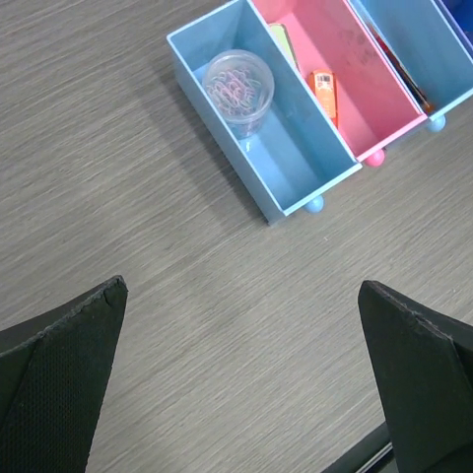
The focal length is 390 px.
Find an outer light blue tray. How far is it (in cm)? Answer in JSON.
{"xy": [299, 157], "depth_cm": 37.4}
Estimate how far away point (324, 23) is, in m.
0.356
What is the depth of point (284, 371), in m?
0.353
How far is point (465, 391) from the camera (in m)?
0.079
